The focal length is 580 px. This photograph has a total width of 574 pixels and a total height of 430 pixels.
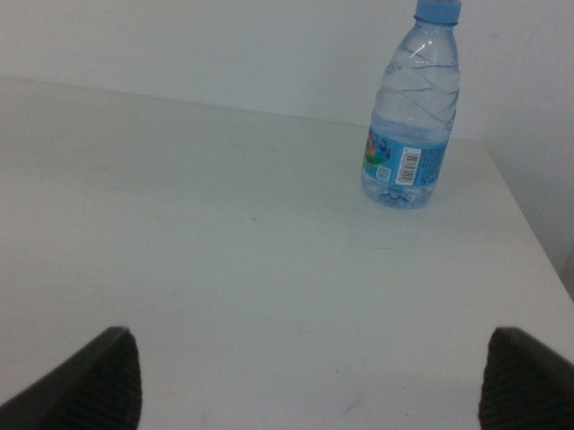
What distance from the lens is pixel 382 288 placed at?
39.5 cm

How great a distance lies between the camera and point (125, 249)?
1.299 feet

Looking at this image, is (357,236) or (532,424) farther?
(357,236)

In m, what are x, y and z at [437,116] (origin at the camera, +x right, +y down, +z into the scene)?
(0.116, -0.076, 0.450)

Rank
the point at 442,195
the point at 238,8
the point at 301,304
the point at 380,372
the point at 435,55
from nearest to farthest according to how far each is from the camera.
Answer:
the point at 380,372 → the point at 301,304 → the point at 435,55 → the point at 442,195 → the point at 238,8

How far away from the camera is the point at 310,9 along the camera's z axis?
576 millimetres

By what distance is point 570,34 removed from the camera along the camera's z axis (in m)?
0.579

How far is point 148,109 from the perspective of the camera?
595 millimetres

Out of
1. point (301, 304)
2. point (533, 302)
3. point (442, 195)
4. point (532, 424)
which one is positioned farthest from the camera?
point (442, 195)

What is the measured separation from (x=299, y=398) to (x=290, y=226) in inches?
6.60

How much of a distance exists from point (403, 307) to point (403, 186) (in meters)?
0.127

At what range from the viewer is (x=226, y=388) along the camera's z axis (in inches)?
12.04

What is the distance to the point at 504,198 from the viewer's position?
536 mm

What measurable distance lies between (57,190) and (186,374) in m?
0.209

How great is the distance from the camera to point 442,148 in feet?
1.538

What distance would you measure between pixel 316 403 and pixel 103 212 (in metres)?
0.220

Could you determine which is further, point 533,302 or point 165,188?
point 165,188

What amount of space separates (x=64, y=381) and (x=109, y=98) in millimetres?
558

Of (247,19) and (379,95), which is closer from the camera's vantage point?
(379,95)

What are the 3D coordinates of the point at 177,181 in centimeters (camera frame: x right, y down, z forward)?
(-9.1, -2.8, 48.2)

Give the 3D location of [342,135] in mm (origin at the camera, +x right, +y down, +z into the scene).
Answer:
(58, -84, 610)

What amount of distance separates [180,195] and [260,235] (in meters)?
0.080

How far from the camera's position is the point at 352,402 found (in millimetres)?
307
